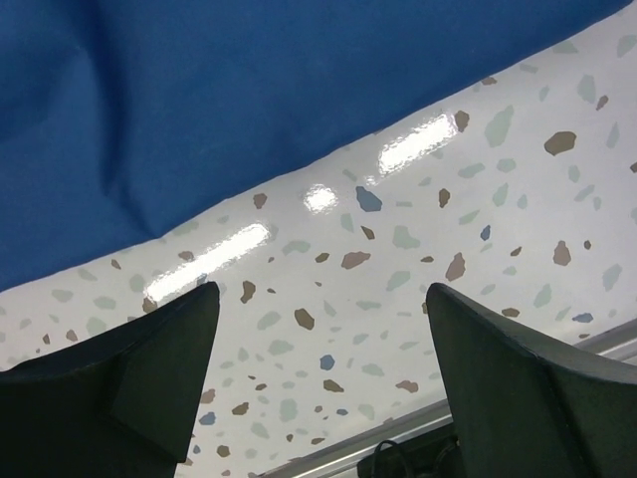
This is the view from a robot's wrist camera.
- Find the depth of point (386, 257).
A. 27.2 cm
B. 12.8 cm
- A
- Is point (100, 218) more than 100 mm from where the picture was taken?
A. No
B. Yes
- B
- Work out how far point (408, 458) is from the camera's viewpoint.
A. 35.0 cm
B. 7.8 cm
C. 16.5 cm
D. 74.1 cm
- A
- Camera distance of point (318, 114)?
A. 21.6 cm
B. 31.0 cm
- A
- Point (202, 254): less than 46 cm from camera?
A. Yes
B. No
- A
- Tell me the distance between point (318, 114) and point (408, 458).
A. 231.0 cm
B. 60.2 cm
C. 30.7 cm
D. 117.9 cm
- C
